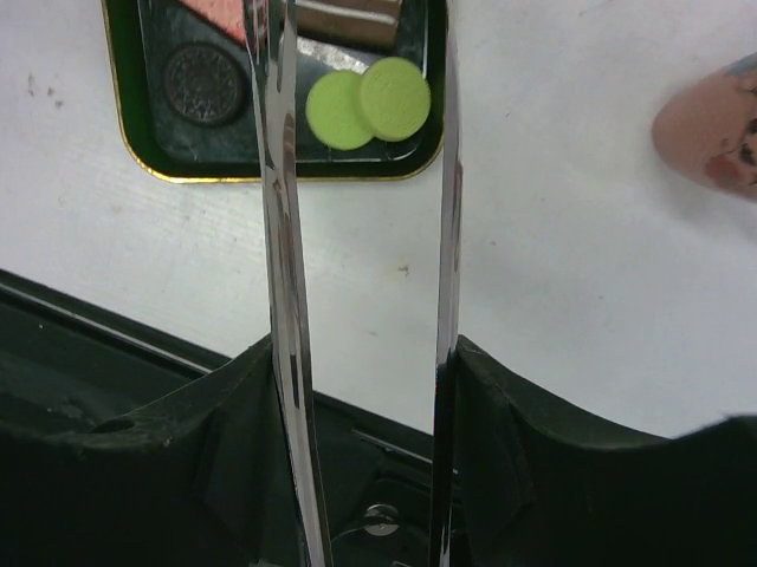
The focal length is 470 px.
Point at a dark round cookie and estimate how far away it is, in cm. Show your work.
Position in the image: (204, 83)
Opposite edges: (166, 65), (242, 103)
Size in the image = sqrt((242 - 166)^2 + (103 - 65)^2) = 85 px
Physical size ≈ 4.5 cm
Distance from the camera = focal length * physical size / size in the image = 470 * 4.5 / 85 = 24.9 cm
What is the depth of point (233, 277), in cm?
30.6
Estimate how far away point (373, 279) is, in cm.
31.0
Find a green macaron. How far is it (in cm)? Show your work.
Position in the image: (395, 93)
Opposite edges: (394, 57), (394, 141)
Size in the image = 141 - 57 = 84 px
Physical size ≈ 4.5 cm
Distance from the camera = focal length * physical size / size in the image = 470 * 4.5 / 84 = 25.2 cm
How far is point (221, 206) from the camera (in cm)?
29.2
